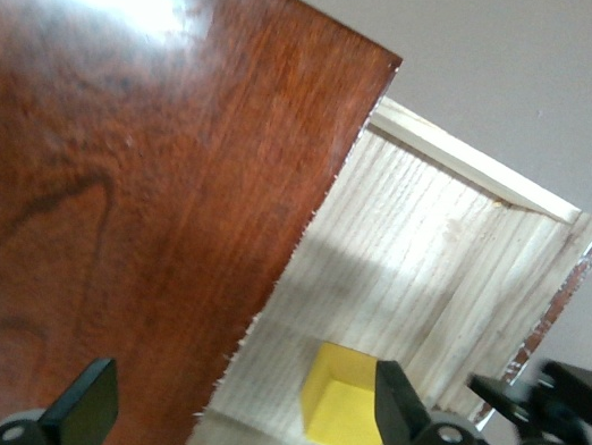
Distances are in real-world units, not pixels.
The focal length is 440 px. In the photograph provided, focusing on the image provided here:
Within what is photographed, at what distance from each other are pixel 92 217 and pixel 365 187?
0.18 metres

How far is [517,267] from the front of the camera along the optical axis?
28.0cm

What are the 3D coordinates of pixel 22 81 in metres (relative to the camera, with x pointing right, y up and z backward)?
(-0.129, 0.067, -0.199)

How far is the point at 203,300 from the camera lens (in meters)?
0.22

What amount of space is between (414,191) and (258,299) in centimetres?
14.8

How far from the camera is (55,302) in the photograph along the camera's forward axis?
8.59 inches

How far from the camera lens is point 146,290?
21.8 cm

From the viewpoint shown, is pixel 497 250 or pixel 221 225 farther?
pixel 497 250

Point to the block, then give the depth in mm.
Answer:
(344, 399), 281 mm

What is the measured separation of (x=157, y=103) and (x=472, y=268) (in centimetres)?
23.4

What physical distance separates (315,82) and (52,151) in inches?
5.11

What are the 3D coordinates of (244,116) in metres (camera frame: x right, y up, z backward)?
(-0.024, 0.050, -0.204)

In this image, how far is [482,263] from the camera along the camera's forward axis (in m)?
0.30

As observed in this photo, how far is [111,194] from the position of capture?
0.21 meters

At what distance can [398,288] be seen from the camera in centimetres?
32.3

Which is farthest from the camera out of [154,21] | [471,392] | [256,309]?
[471,392]

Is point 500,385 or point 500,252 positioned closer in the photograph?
point 500,385

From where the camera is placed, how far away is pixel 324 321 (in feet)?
1.07
